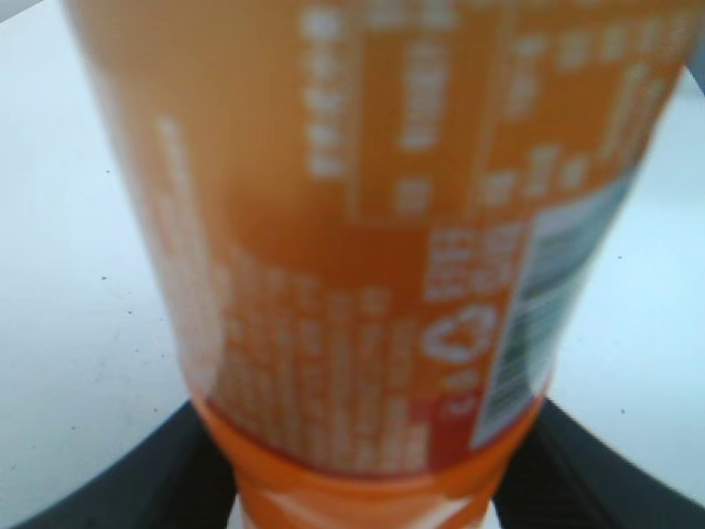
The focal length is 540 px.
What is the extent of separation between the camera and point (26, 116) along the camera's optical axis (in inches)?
11.98

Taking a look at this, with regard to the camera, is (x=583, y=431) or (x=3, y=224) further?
(x=3, y=224)

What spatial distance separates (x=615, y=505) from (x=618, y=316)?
16.4cm

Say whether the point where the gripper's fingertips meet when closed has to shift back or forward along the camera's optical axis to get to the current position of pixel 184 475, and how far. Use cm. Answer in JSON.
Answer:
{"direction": "back", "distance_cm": 4.0}

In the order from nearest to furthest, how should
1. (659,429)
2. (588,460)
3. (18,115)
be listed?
1. (588,460)
2. (659,429)
3. (18,115)

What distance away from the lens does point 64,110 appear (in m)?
0.308

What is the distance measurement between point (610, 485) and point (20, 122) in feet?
1.079

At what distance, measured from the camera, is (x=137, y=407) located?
18.6cm

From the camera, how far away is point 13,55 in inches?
13.84

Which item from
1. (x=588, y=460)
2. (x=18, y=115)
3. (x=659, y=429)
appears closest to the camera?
(x=588, y=460)

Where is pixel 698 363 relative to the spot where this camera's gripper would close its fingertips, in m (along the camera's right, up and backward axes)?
(0.125, -0.008, -0.082)

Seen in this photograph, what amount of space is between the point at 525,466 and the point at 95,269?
0.195 meters

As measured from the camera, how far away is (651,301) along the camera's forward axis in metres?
0.224

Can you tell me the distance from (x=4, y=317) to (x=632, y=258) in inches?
10.20

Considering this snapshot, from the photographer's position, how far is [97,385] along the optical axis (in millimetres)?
191

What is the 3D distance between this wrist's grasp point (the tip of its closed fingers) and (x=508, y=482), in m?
0.033

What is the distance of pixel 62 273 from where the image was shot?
22.6 centimetres

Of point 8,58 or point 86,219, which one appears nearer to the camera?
point 86,219

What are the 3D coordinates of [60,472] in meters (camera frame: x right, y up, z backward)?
(-0.091, -0.070, -0.170)

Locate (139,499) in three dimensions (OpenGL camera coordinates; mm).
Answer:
(-28, -33, -72)

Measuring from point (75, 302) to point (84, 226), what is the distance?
0.149ft

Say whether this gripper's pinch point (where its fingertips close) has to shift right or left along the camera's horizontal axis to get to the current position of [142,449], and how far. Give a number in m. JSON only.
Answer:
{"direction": "left", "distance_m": 0.035}

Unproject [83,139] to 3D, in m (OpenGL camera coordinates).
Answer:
(-0.143, 0.057, -0.289)

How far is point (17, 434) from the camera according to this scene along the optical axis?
179mm

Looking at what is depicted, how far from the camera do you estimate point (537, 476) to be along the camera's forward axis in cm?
9.0

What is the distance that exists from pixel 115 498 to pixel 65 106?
29.4 centimetres

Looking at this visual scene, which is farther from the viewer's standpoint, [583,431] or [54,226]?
[54,226]
